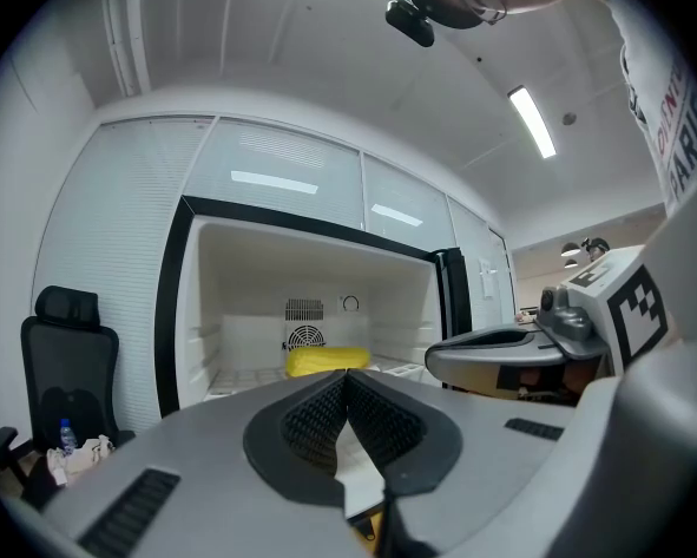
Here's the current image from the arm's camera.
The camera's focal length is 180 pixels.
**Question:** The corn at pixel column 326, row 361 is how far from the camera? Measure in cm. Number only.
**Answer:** 23.5

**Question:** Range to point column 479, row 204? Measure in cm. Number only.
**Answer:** 220.3

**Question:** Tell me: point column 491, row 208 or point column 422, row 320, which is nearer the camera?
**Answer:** point column 422, row 320

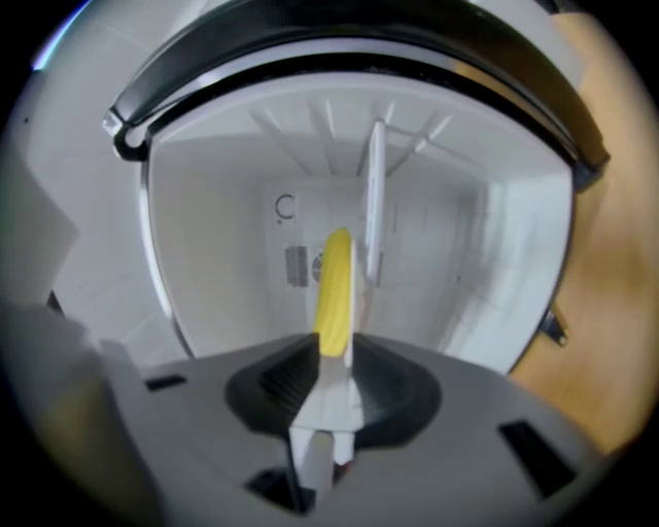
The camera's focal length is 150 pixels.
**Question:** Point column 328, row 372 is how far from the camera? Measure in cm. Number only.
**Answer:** 25.8

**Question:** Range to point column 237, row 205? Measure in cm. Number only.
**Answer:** 20.7

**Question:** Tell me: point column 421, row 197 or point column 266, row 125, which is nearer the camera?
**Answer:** point column 266, row 125

